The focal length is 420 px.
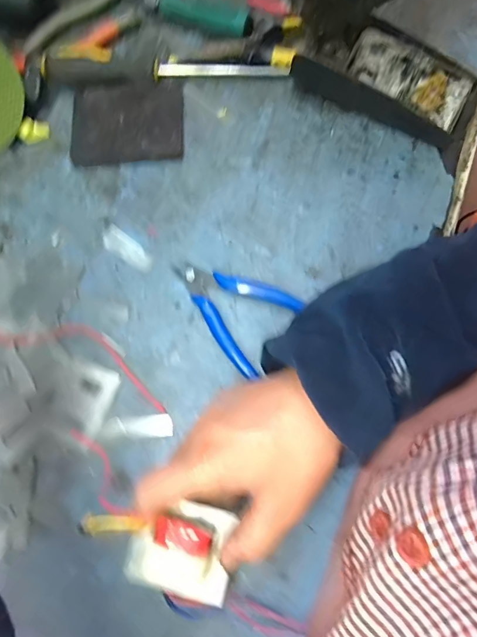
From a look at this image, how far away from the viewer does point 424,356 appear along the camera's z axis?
0.879 feet

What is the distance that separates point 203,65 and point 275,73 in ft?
0.233

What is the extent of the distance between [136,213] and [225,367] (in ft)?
0.548

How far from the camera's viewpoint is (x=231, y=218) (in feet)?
1.276

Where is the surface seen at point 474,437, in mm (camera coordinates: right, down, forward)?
(123, 62, 218)

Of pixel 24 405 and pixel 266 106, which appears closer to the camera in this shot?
pixel 24 405

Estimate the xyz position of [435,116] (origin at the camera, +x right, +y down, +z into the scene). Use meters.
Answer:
(0.186, -0.191, 0.399)

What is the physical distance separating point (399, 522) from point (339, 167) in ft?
1.021

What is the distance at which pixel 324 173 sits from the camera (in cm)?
39.6

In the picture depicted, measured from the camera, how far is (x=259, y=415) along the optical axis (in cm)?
26.3

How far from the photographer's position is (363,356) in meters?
0.259

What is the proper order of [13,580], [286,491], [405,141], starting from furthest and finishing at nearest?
[405,141] → [13,580] → [286,491]

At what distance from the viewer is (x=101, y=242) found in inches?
15.26

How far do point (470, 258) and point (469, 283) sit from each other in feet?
0.073

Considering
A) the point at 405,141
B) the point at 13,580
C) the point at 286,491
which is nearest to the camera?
the point at 286,491

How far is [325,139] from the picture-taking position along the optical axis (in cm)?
40.4

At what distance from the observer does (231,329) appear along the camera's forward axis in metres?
0.365

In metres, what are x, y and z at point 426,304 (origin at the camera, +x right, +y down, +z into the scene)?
(0.126, -0.010, 0.282)

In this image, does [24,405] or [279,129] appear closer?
[24,405]

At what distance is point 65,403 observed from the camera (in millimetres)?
353

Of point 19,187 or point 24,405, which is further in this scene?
point 19,187

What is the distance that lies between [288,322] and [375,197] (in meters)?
0.143

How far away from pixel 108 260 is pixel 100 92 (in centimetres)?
16.8
